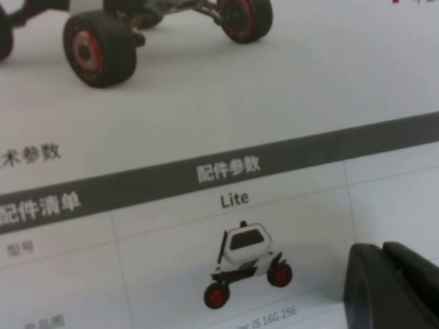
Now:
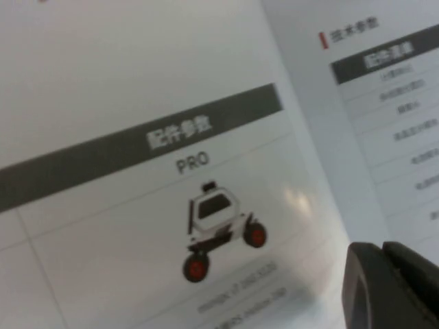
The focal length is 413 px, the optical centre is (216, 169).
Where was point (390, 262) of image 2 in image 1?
on the gripper
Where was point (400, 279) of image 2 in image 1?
on the gripper
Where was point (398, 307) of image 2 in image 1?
on the gripper
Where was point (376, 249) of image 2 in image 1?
on the gripper
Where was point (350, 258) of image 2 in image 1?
on the gripper
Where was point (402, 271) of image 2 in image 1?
on the gripper
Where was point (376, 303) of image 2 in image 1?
on the gripper
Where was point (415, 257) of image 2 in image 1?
on the gripper
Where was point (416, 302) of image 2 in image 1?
on the gripper
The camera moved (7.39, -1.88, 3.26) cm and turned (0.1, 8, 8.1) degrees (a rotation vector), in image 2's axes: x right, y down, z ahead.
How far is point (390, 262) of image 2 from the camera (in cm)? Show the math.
In image 1: it moves with the camera, so can't triangulate
Depth ≈ 9.8 cm
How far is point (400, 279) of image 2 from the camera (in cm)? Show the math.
In image 1: it moves with the camera, so can't triangulate
Depth ≈ 9.0 cm
